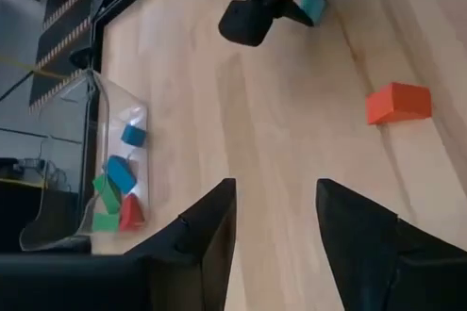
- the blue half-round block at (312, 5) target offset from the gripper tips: Right: 70 mm, up: 90 mm, forward: 316 mm.
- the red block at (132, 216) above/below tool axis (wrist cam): Down: 197 mm.
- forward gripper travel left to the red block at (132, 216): 290 mm.
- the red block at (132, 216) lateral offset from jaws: Left: 180 mm.
